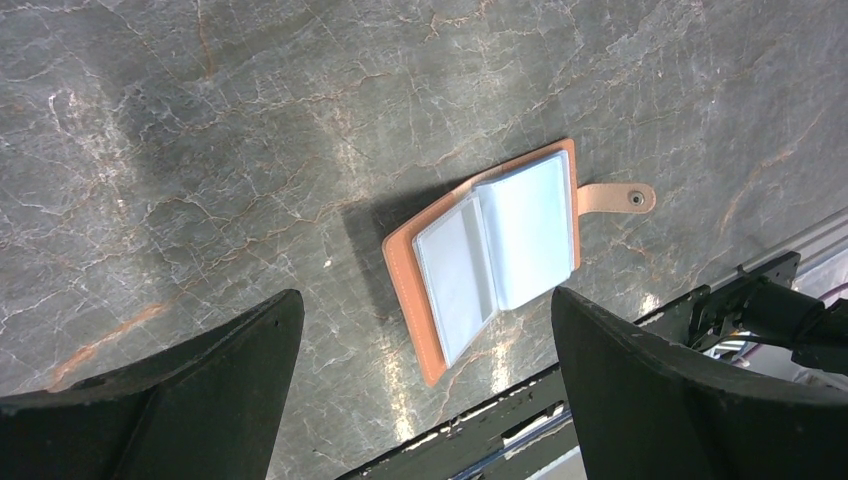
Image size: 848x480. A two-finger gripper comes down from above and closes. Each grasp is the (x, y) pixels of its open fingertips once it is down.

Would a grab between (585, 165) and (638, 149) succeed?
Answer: No

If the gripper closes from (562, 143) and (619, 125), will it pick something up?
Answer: No

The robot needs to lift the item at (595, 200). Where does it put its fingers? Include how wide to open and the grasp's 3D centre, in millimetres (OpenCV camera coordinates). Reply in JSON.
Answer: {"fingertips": [[584, 218], [634, 165]], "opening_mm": 55, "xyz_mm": [128, -36, 307]}

